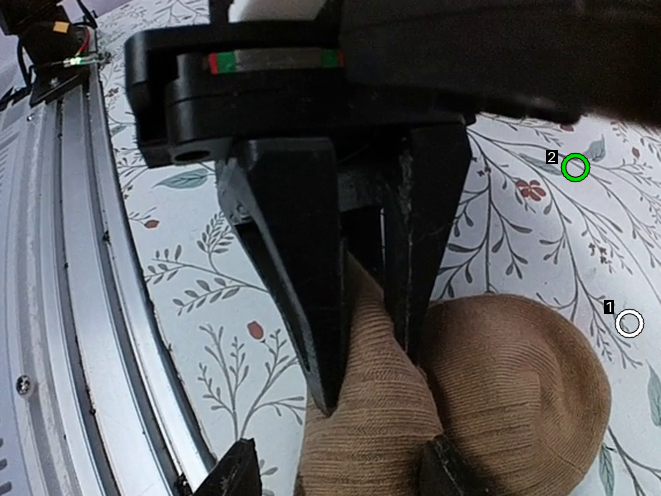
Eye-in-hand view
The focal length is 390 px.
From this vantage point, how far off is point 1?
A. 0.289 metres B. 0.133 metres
B. 0.133 metres
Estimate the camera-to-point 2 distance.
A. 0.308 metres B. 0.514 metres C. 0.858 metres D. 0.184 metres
D. 0.184 metres
